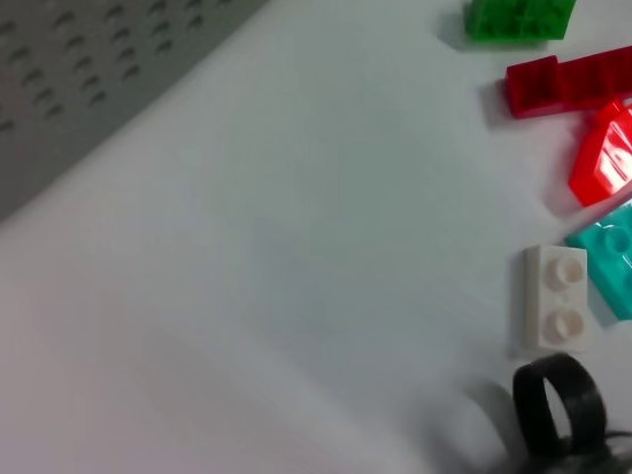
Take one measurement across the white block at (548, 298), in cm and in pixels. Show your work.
Actual size ≈ 1.7 cm
Endpoints: (526, 298), (586, 298)
Apparent size = 586 − 526 = 60 px
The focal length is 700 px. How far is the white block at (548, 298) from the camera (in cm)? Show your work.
Depth = focal length × actual size / apparent size = 700 × 1.7 / 60 = 19.8 cm
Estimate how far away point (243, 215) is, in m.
0.21
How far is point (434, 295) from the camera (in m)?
0.21
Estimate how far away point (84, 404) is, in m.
0.19
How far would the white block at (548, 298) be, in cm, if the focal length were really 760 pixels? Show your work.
Depth = focal length × actual size / apparent size = 760 × 1.7 / 60 = 21.5 cm
